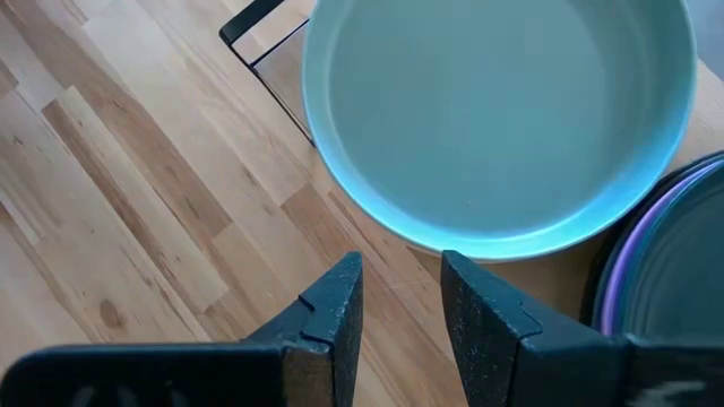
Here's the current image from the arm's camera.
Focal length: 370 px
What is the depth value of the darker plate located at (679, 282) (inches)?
6.5 inches

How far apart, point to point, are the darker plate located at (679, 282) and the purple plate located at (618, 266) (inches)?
1.2 inches

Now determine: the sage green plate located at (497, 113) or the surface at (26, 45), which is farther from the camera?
the surface at (26, 45)

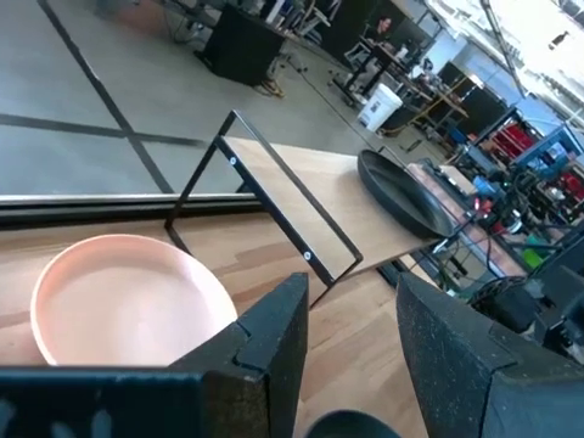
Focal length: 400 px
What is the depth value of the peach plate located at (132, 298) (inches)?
15.6 inches

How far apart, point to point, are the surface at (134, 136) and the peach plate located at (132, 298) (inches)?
77.5 inches

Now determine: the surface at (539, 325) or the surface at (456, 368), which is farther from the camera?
the surface at (539, 325)

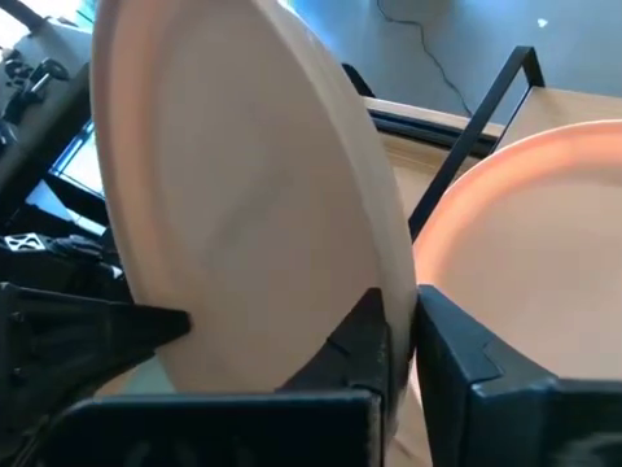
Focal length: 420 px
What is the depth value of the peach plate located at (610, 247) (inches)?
7.6 inches

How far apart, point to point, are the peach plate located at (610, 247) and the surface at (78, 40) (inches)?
39.9 inches

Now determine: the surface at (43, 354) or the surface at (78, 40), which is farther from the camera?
the surface at (78, 40)

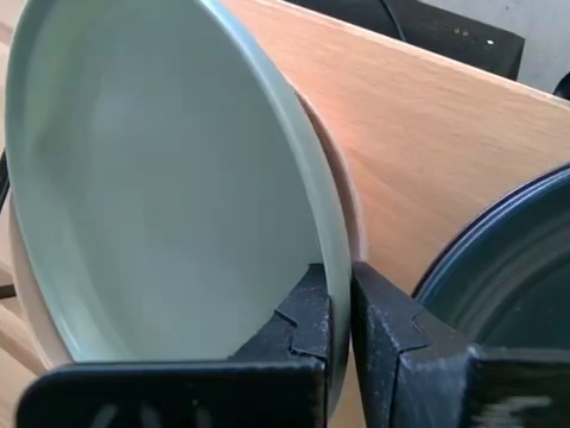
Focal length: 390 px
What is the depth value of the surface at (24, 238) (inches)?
7.3 inches

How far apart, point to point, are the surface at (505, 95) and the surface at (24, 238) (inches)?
8.8 inches

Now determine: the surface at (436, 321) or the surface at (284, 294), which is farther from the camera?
the surface at (284, 294)

